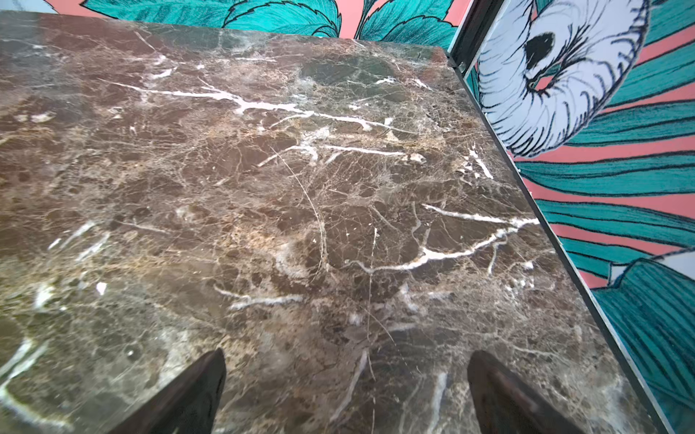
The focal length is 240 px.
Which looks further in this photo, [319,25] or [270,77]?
[319,25]

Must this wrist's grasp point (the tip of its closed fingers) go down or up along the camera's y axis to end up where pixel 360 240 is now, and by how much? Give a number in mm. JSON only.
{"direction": "up", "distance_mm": 36}

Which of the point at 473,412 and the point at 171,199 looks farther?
the point at 171,199

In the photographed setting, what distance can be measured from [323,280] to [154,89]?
0.25 m

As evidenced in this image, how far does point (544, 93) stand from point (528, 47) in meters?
0.07

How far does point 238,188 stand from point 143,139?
9.8 cm

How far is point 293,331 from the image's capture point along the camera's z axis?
0.516 ft

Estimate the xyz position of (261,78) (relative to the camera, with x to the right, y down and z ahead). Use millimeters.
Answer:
(-92, -149, 273)

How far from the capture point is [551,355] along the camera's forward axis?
17.2 cm

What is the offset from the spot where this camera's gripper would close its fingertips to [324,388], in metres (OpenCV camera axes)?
(-0.012, 0.043, 0.050)

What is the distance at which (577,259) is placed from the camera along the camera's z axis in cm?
26.2

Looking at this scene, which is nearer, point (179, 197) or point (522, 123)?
point (179, 197)

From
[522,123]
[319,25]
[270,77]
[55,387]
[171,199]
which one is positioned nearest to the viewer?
[55,387]

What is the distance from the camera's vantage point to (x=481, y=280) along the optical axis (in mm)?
193

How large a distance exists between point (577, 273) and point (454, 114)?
0.20m

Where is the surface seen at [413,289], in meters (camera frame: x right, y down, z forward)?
(0.052, 0.048, 0.182)

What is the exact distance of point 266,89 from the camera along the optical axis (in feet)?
0.87

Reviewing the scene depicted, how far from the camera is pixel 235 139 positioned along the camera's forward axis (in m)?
0.23

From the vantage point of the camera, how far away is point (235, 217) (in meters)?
0.19

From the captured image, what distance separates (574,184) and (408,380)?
27.3 centimetres

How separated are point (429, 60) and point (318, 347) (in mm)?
369

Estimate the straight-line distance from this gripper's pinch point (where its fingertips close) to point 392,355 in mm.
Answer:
77

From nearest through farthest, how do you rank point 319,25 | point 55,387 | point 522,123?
1. point 55,387
2. point 522,123
3. point 319,25

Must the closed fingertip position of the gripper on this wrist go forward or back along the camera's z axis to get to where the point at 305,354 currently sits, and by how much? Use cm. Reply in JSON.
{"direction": "forward", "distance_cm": 5.7}

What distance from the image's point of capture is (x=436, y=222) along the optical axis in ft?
0.70

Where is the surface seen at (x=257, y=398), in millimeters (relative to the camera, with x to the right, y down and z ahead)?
(-49, 94, 139)

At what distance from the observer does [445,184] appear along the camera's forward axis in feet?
0.77
